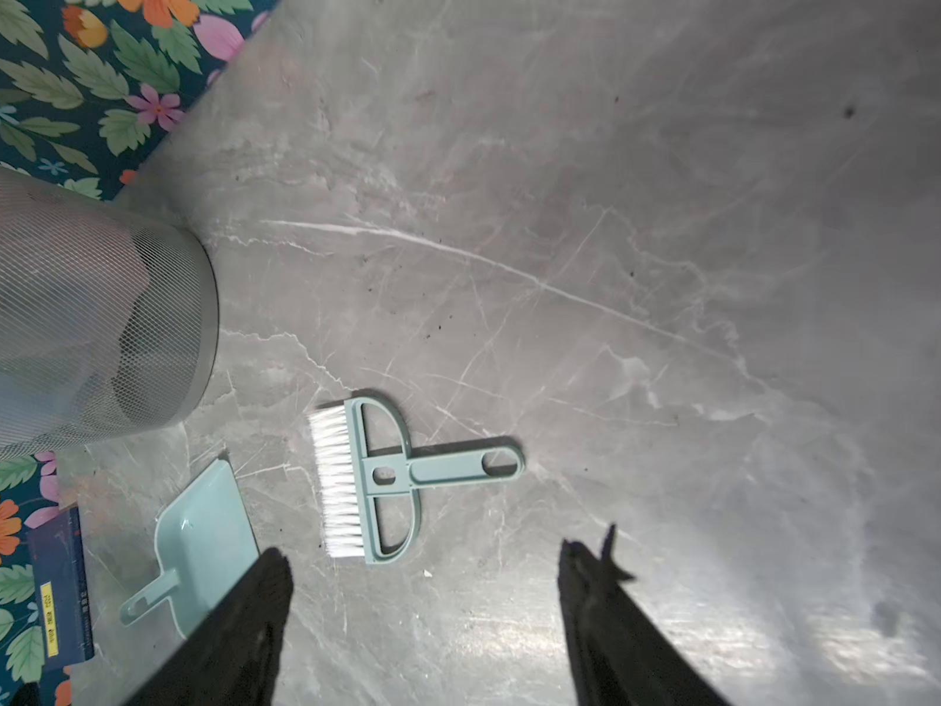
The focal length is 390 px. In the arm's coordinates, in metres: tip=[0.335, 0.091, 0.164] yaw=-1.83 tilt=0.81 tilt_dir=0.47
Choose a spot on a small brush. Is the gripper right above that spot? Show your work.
Small brush: at (351, 489)
Spot straight below the gripper: (566, 463)
Error right in the picture: about -0.153 m
Error up in the picture: about -0.032 m
Picture right, in the arm's axes = (cos(yaw), sin(yaw)) = (cos(-1.83), sin(-1.83)) = (-0.256, -0.967)
Picture up, in the arm's axes = (-sin(yaw), cos(yaw)) = (0.967, -0.256)
Move = error right * picture right + error up * picture up = -0.153 * (-0.256, -0.967) + (-0.032) * (0.967, -0.256) = (0.008, 0.156) m
Goal = tip + move = (0.335, 0.091) + (0.008, 0.156) = (0.343, 0.247) m
Length of the move = sqrt(0.008^2 + 0.156^2) = 0.156 m
Lined up (within 0.02 m)? 0.156 >= 0.02, so no
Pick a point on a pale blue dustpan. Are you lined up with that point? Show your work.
Pale blue dustpan: at (206, 548)
Spot straight below the gripper: (566, 463)
Error right in the picture: about -0.340 m
Error up in the picture: about -0.108 m
Picture right, in the arm's axes = (cos(yaw), sin(yaw)) = (cos(-1.83), sin(-1.83)) = (-0.256, -0.967)
Picture up, in the arm's axes = (-sin(yaw), cos(yaw)) = (0.967, -0.256)
Move = error right * picture right + error up * picture up = -0.340 * (-0.256, -0.967) + (-0.108) * (0.967, -0.256) = (-0.017, 0.356) m
Goal = tip + move = (0.335, 0.091) + (-0.017, 0.356) = (0.318, 0.447) m
Length of the move = sqrt((-0.017)^2 + 0.356^2) = 0.356 m
Lined up (within 0.02 m)? 0.356 >= 0.02, so no
